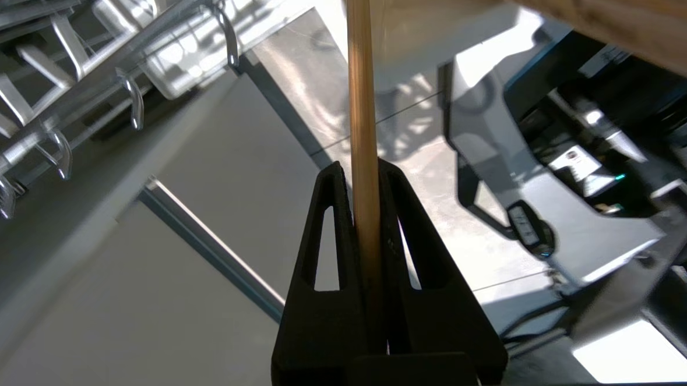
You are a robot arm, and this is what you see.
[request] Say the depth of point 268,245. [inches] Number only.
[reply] 21.2
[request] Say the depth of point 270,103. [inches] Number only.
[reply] 28.4
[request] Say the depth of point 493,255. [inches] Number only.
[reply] 39.8
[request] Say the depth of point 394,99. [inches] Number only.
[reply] 30.8
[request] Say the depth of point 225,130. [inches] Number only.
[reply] 22.2
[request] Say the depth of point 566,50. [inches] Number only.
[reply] 17.7
